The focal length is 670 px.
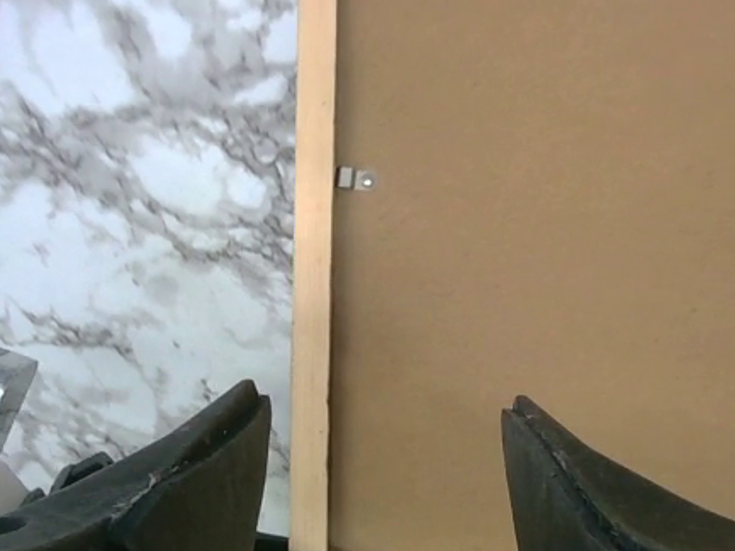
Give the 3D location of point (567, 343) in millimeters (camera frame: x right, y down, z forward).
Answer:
(82, 28, 266)

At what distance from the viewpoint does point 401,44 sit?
0.937 ft

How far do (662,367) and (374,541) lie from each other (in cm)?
13.9

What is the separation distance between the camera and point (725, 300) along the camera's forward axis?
0.271 m

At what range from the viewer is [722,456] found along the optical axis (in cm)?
26.5

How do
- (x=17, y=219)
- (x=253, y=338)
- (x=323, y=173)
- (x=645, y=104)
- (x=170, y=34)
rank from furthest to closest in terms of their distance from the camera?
1. (x=17, y=219)
2. (x=170, y=34)
3. (x=253, y=338)
4. (x=645, y=104)
5. (x=323, y=173)

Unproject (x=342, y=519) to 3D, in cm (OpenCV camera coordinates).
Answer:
(-1.0, 9.8, 26.2)

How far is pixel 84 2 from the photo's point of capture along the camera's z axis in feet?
1.654

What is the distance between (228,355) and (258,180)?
116mm

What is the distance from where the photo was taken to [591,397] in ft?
0.871

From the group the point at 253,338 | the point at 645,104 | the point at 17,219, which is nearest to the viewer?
the point at 645,104

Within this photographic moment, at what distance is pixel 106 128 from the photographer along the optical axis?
0.491 metres

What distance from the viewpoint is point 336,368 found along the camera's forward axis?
0.269 metres

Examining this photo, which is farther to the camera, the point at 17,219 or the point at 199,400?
the point at 17,219

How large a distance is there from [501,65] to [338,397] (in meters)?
0.156

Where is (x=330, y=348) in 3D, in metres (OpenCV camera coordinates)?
(-0.015, 0.030, 0.268)

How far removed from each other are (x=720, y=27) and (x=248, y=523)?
0.294 m

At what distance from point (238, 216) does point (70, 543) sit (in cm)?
38.7

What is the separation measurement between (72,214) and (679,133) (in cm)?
40.9

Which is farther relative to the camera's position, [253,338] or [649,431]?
[253,338]

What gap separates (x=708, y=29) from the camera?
0.295 meters

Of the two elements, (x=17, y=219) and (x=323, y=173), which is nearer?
(x=323, y=173)

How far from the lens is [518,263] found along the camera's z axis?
271mm
